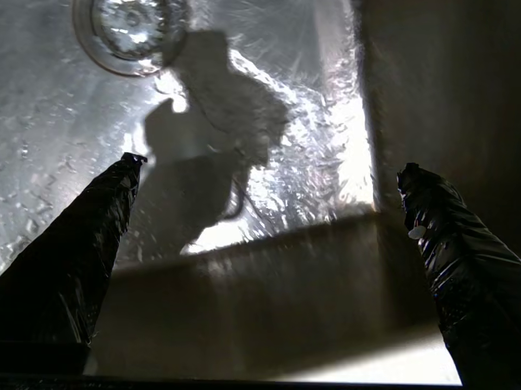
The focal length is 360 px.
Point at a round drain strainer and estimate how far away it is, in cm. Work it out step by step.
Location: (129, 30)
Opposite edges: (78, 37), (183, 37)
Size in the image = 183 - 78 = 105 px
True size ≈ 10.2 cm
Distance = focal length · true size / size in the image = 360 · 10.2 / 105 = 35.0 cm
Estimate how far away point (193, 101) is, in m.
0.371
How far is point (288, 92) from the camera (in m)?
0.378
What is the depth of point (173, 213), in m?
0.393
